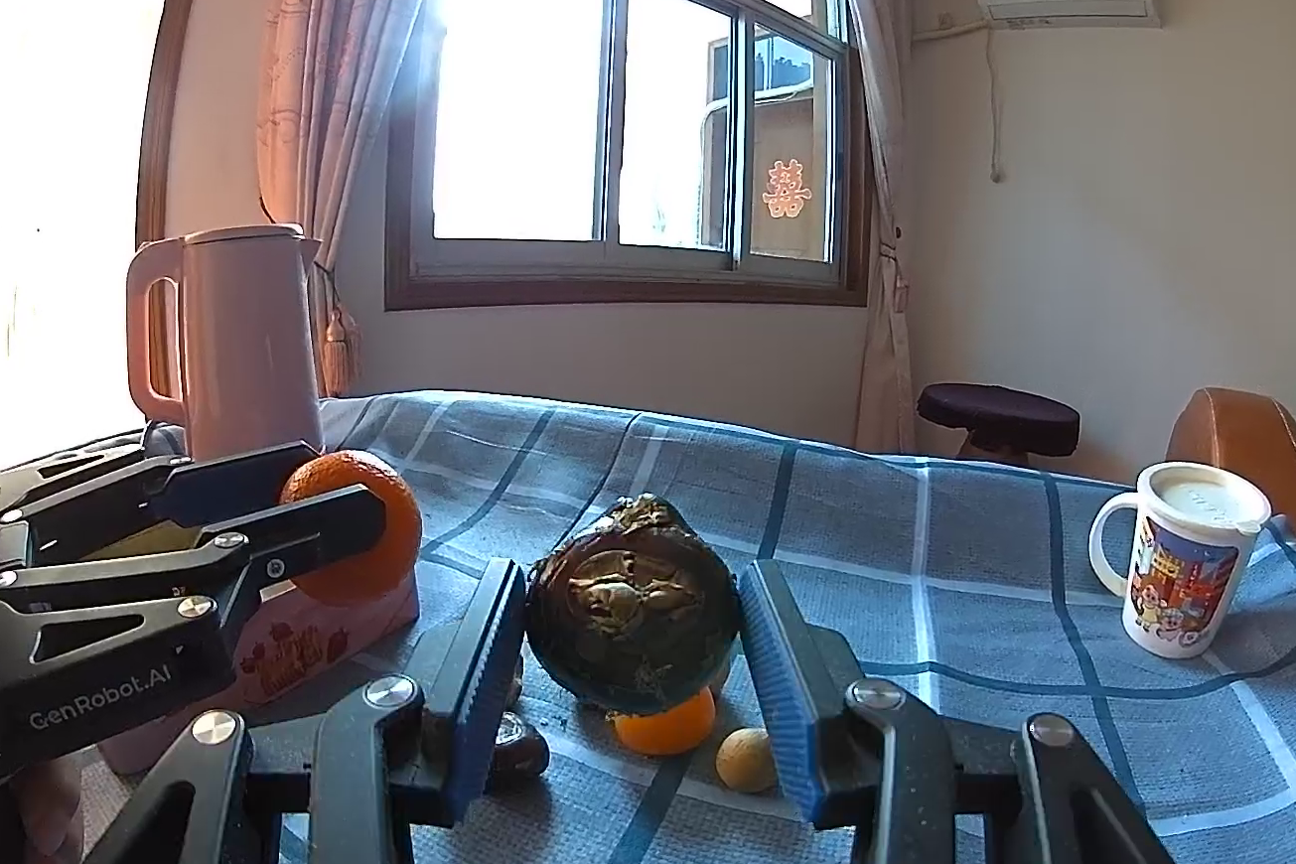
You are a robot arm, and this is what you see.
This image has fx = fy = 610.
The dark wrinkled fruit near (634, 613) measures 40 millimeters across.
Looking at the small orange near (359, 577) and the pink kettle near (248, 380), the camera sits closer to the small orange.
